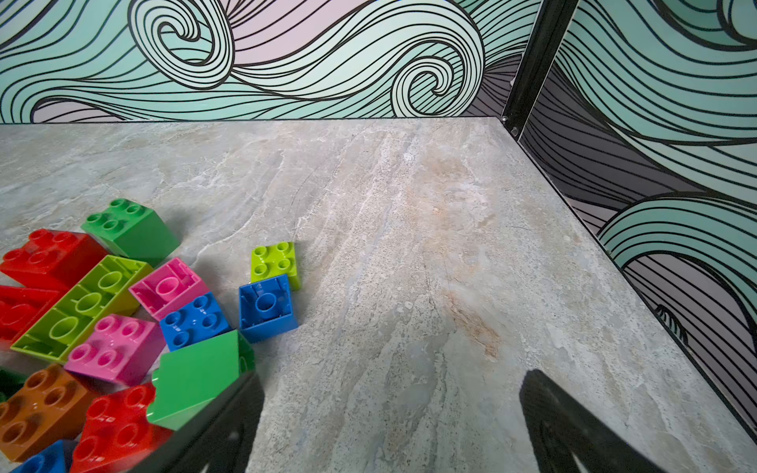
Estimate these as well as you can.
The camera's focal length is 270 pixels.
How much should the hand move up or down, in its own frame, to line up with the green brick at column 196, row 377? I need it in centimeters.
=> In the gripper's frame, the vertical correction needed to align with the green brick at column 196, row 377 is 4 centimeters down.
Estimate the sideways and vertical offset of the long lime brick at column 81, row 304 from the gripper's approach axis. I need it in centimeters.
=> It's 20 centimeters left and 3 centimeters down in the gripper's frame.
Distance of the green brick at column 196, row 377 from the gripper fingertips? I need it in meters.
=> 0.11 meters, roughly.
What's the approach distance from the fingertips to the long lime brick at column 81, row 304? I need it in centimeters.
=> About 7 centimeters.
